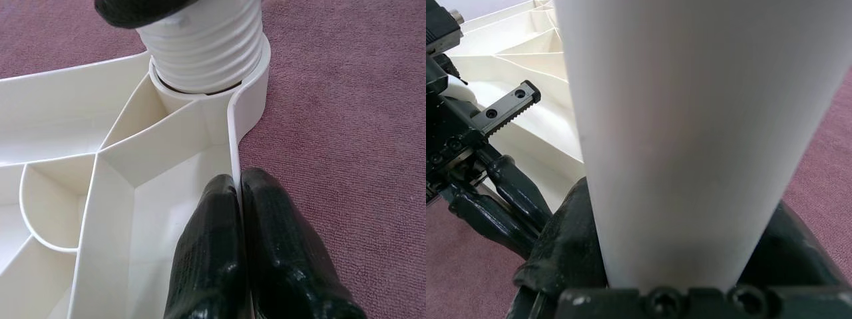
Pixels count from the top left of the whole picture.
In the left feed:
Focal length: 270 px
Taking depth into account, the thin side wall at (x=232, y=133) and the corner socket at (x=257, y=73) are 1.2 in apart.
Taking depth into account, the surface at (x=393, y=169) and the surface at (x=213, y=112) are 3.4 in apart.
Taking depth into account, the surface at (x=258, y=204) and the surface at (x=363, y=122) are 3.8 in apart.
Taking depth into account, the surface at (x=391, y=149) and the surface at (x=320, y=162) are 1.3 in apart.
